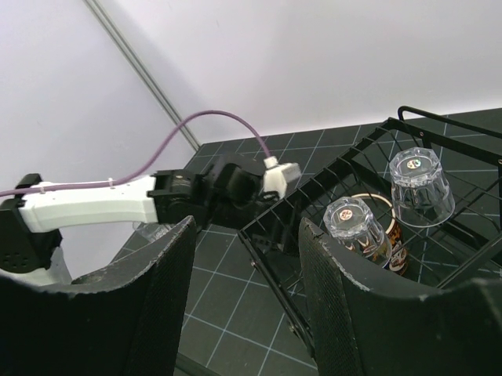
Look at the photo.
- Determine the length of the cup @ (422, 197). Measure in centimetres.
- 8.9 centimeters.
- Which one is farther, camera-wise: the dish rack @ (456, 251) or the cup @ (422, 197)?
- The dish rack.
